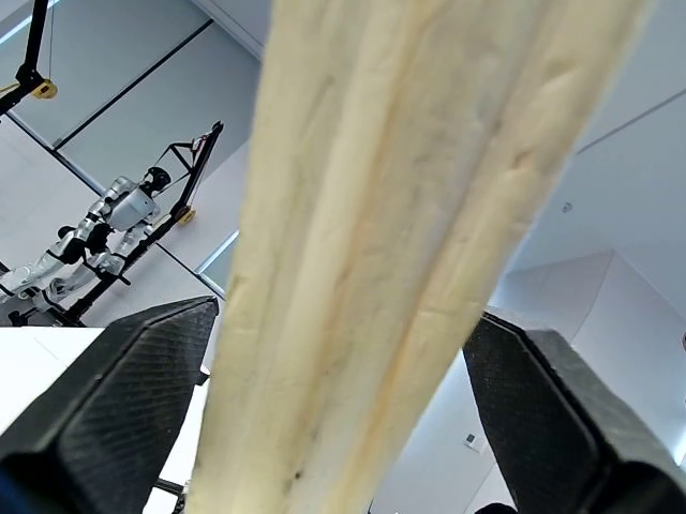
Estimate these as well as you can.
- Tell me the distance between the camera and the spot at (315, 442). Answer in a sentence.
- Seen from the camera, the spot at (315, 442) lies at a depth of 7.1 cm.
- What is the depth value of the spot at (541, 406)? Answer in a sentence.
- The photo places the spot at (541, 406) at a depth of 6.1 cm.
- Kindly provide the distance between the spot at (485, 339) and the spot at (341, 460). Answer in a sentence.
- The distance from the spot at (485, 339) to the spot at (341, 460) is 4.5 cm.
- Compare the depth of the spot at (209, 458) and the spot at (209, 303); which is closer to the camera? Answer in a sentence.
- Measured from the camera, the closer of the spot at (209, 458) and the spot at (209, 303) is the spot at (209, 458).
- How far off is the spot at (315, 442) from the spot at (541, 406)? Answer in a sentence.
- A straight line from the spot at (541, 406) to the spot at (315, 442) would be 4.6 cm long.
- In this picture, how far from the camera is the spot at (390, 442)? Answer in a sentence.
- The camera's distance to the spot at (390, 442) comes out to 7.3 cm.
